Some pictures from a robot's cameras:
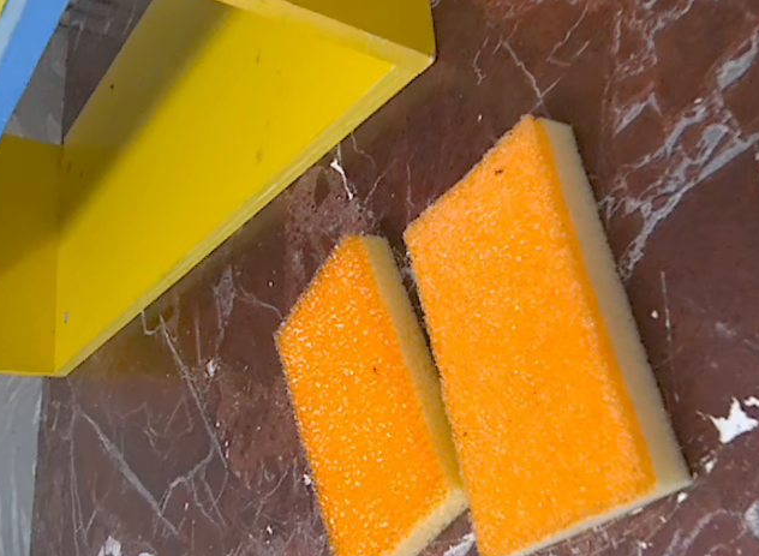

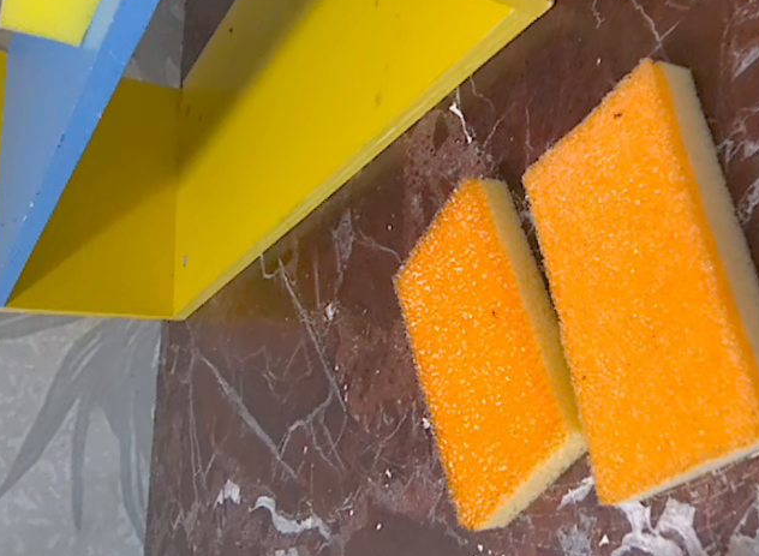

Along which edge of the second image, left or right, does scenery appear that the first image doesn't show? left
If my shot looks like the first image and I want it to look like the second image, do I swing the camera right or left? left
